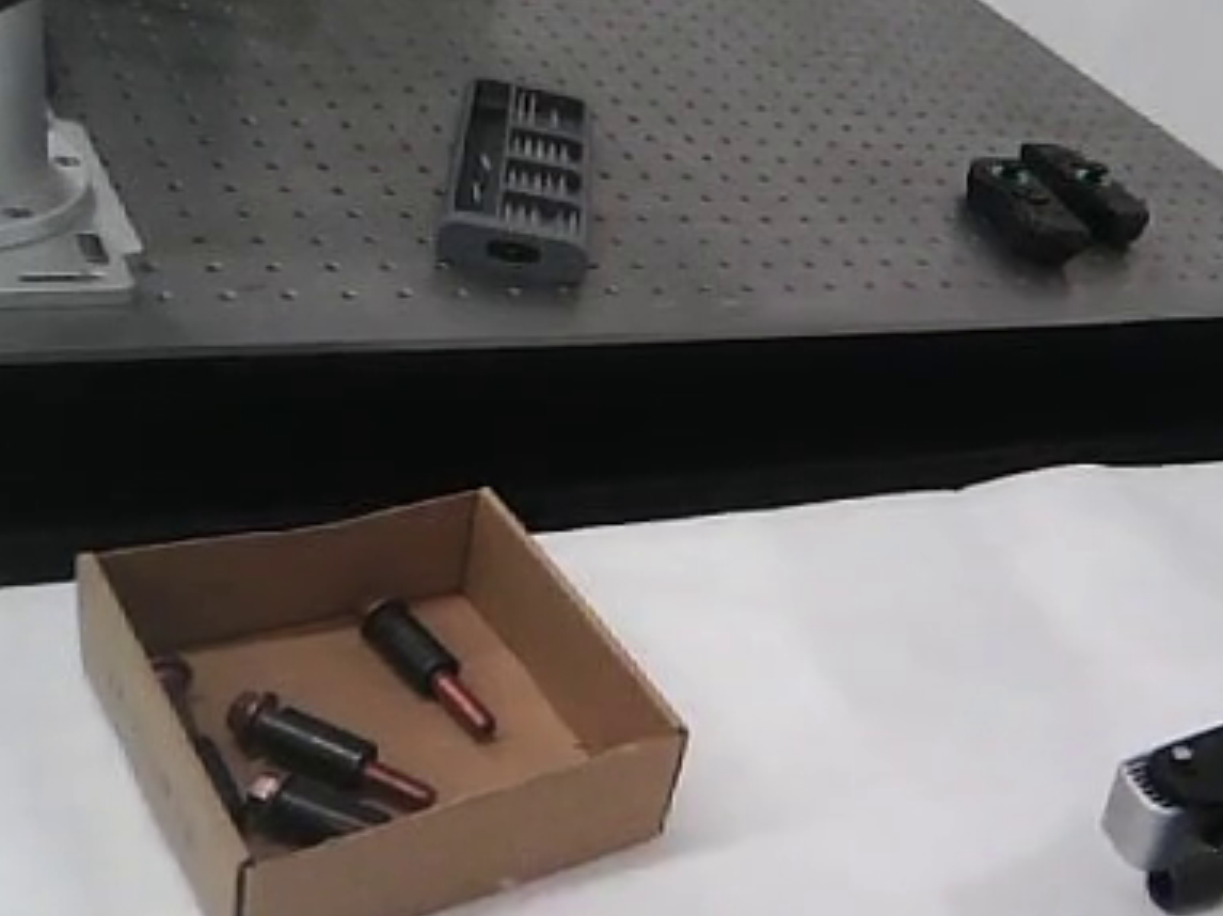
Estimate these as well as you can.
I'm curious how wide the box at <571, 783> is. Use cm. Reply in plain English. Roughly 15.4 cm.
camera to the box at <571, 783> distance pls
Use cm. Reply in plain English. 49.4 cm.
